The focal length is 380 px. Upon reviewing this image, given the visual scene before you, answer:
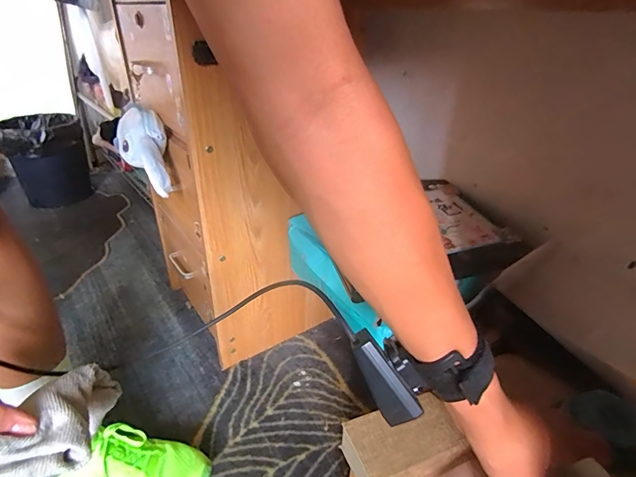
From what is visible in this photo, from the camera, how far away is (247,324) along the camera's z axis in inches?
30.42

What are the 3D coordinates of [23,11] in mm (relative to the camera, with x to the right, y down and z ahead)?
(-1056, -813, 1377)

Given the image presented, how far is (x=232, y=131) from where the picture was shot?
575mm

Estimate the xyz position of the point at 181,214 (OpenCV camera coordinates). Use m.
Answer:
(-0.258, -0.045, 0.726)

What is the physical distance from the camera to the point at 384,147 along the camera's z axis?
0.653 ft

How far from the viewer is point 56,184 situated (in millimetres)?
1402

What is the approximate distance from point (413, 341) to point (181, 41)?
46.0 cm

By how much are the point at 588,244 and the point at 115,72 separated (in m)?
1.558

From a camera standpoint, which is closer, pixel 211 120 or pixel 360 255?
pixel 360 255

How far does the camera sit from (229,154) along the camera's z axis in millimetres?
589

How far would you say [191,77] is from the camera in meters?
0.512

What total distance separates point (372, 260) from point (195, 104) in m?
0.419

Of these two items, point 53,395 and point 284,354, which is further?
point 284,354

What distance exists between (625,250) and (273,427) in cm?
62.9

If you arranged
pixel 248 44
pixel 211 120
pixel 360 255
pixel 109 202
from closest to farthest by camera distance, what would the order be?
pixel 248 44, pixel 360 255, pixel 211 120, pixel 109 202

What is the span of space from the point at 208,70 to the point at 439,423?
51.3 cm

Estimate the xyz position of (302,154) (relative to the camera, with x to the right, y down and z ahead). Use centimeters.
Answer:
(-0.8, -4.4, 20.0)

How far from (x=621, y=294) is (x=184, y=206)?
0.727 m

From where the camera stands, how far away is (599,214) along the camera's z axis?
1.946 ft

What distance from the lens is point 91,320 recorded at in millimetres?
903

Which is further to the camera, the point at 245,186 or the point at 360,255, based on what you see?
the point at 245,186

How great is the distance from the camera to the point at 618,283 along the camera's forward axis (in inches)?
23.35

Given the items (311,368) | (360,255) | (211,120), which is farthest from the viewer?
(311,368)
